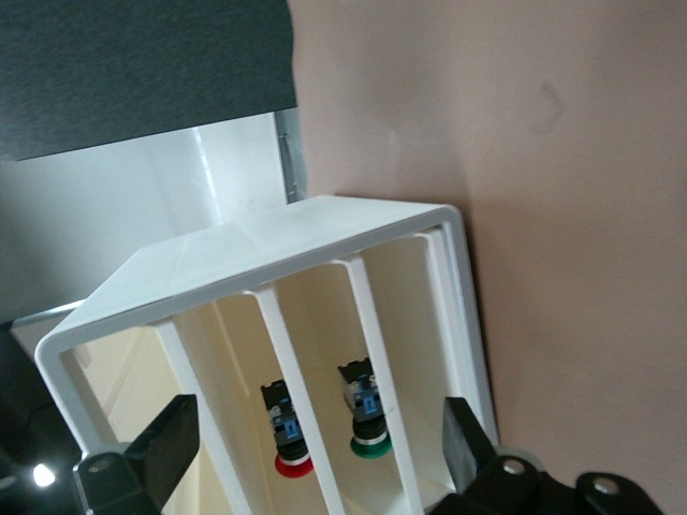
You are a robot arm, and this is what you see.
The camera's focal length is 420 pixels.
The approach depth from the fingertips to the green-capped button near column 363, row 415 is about 0.175 m.
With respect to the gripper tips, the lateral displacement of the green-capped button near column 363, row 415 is 0.024 m right.
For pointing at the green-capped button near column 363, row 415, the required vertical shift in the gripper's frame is down.
